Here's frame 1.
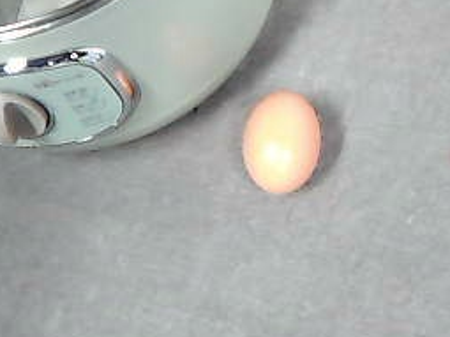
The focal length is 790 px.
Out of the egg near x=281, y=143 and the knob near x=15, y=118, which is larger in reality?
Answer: The egg.
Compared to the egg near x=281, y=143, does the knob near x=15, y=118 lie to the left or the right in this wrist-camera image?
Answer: Left.
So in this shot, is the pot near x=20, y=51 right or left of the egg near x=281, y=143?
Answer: Left.
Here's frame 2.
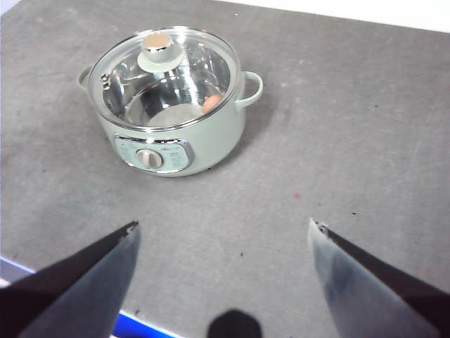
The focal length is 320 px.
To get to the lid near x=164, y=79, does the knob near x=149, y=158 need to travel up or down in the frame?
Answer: Up.
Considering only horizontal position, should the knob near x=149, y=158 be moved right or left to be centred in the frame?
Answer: Right.
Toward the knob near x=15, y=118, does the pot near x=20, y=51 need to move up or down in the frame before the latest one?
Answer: Down.
